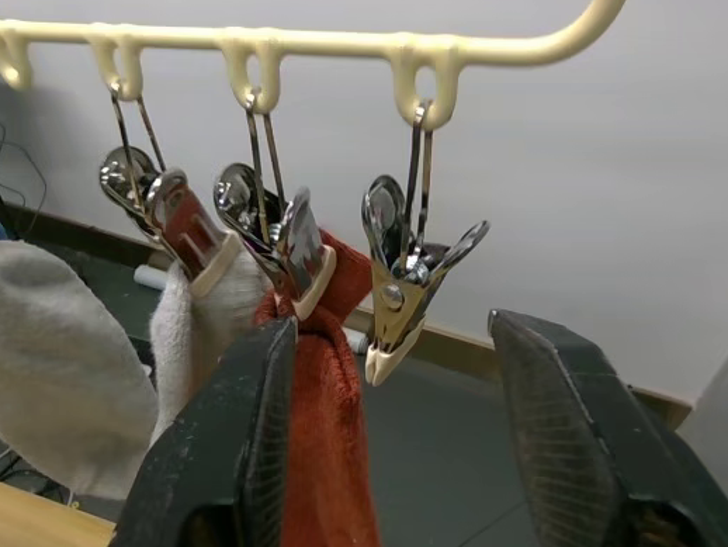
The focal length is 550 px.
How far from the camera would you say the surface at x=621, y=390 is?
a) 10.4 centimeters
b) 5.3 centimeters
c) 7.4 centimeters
c) 7.4 centimeters
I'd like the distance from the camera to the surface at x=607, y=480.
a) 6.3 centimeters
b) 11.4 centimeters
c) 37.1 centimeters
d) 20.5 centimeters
a) 6.3 centimeters
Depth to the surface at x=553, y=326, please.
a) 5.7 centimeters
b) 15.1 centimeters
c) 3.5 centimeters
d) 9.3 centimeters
d) 9.3 centimeters
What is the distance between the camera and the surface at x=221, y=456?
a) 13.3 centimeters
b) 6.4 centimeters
b) 6.4 centimeters
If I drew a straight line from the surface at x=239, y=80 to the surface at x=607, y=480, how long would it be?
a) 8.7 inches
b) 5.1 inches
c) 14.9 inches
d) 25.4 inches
b) 5.1 inches
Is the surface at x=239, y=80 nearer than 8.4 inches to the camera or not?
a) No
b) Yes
b) Yes
